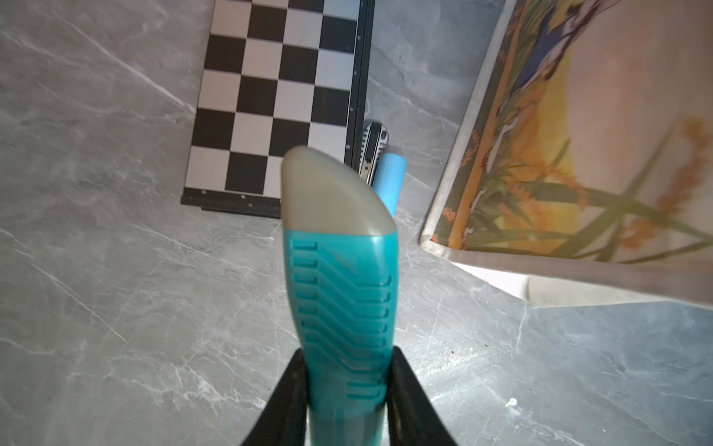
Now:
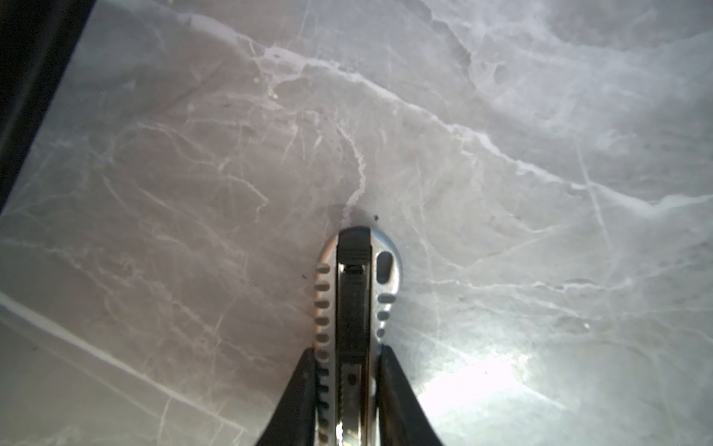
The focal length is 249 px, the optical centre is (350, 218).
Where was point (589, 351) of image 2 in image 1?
[442, 171]
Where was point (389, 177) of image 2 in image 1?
[377, 109]
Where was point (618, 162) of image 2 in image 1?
[449, 112]
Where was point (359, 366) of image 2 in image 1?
moved
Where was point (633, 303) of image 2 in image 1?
[455, 156]
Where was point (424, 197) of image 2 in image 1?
[388, 116]
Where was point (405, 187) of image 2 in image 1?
[382, 112]
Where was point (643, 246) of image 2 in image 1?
[458, 138]
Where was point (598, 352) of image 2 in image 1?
[445, 172]
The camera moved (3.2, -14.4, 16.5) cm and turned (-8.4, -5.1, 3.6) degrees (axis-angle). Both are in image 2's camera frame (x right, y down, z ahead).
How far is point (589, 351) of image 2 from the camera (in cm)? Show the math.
Same point in image 1: (442, 171)
Lens distortion: small, but non-square pixels can throw off triangulation
Depth by eye ≈ 9.5 cm
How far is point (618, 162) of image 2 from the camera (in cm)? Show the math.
Same point in image 1: (449, 112)
Lens distortion: small
With the camera's turn undone = (449, 112) rotated by (8.4, 5.1, -3.6) degrees = (476, 52)
Disparity in x = 476 - 618 = -142 px
Pixels from centre = 476 - 350 = 126 px
Depth = (focal length × move right - pixels from centre × move ahead) / disparity = (249 × 3.2 - 126 × 16.5) / (-142) = (796.8 - 2079) / (-142) = -1282.2 / (-142) = 9.0 cm
